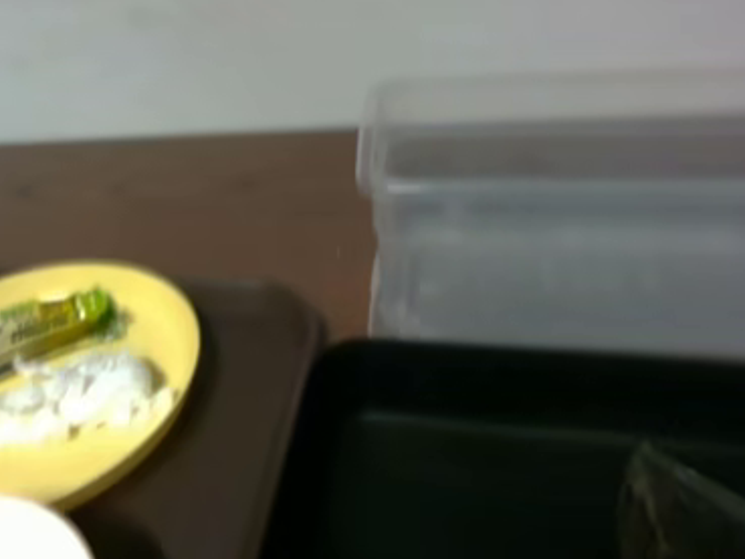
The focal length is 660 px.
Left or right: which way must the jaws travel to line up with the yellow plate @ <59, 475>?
I'm going with left.
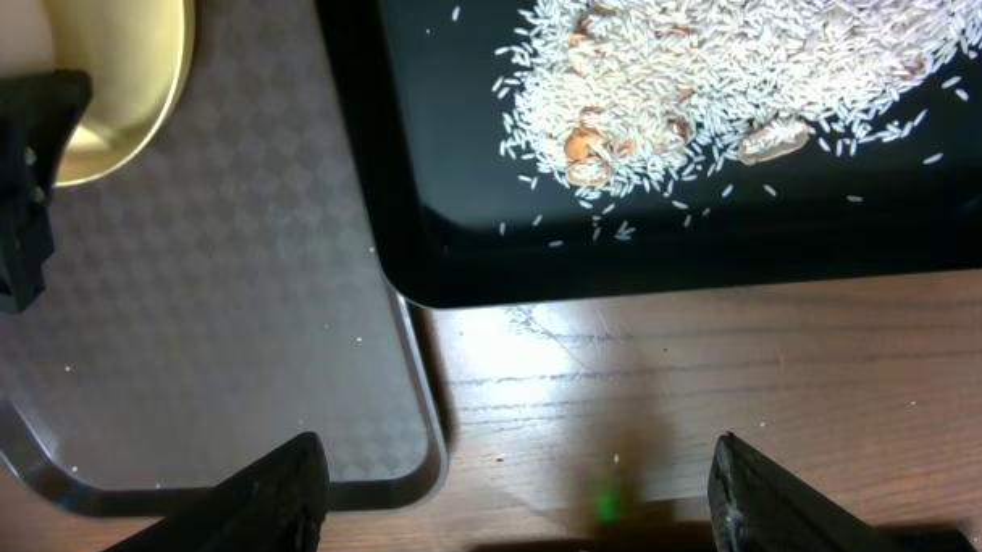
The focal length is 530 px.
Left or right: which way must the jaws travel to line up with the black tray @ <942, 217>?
I'm going with right.
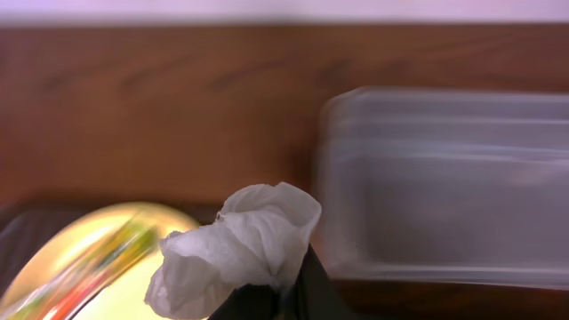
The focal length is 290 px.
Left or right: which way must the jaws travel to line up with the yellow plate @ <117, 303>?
I'm going with left.
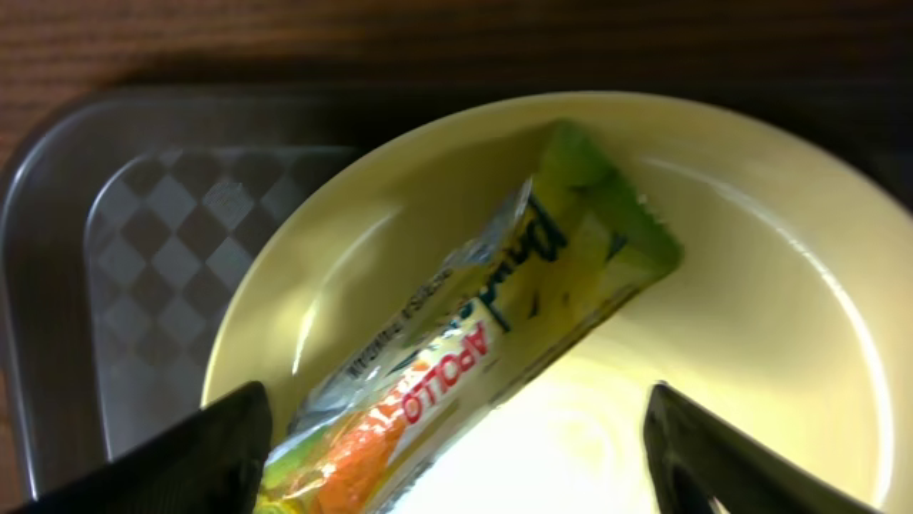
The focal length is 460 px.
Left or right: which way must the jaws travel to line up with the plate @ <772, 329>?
I'm going with right.
